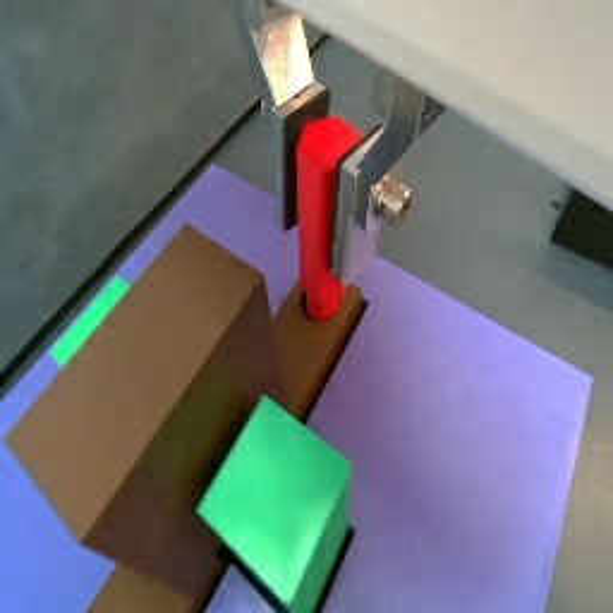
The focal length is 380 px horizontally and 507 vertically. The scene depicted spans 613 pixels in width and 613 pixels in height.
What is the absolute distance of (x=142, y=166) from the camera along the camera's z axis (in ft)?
1.004

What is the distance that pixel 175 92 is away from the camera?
12.71 inches

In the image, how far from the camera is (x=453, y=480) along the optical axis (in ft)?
0.484

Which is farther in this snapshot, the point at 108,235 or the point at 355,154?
the point at 108,235

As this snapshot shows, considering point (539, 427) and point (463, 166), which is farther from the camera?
point (463, 166)

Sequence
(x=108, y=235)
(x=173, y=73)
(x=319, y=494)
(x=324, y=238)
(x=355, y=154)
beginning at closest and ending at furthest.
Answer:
(x=319, y=494) < (x=355, y=154) < (x=324, y=238) < (x=108, y=235) < (x=173, y=73)

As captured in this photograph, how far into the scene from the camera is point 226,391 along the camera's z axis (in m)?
0.100

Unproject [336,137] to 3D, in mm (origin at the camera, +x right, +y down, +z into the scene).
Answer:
(13, -46, 134)

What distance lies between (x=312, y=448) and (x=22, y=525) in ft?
0.443

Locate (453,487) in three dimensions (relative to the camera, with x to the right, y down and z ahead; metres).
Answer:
(0.061, 0.052, 0.146)

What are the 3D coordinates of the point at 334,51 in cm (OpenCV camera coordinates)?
(3.8, -21.4, 41.2)

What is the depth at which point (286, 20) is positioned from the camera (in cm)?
12.0

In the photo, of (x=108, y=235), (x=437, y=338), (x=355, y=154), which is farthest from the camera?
(x=108, y=235)

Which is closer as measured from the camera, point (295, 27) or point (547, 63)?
point (547, 63)

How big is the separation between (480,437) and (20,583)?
187 millimetres

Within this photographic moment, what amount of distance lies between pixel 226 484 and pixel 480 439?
0.357 feet

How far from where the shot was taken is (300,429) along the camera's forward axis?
4.11 inches

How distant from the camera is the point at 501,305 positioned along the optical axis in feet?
0.805

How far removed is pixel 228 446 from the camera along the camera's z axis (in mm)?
112

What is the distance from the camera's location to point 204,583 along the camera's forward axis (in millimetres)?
128

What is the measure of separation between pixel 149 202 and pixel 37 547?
21.1cm

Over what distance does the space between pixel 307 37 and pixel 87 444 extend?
41.0cm

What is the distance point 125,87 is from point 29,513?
0.248 metres
